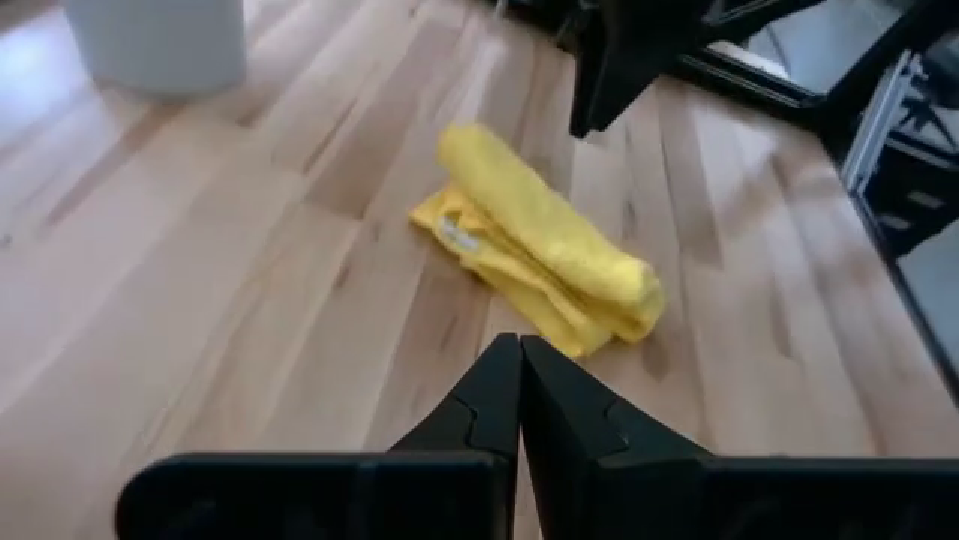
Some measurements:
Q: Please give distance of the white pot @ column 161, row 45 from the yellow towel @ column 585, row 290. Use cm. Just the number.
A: 29.5
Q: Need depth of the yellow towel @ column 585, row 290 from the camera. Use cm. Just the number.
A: 29.2
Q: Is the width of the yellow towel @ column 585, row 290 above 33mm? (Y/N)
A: Y
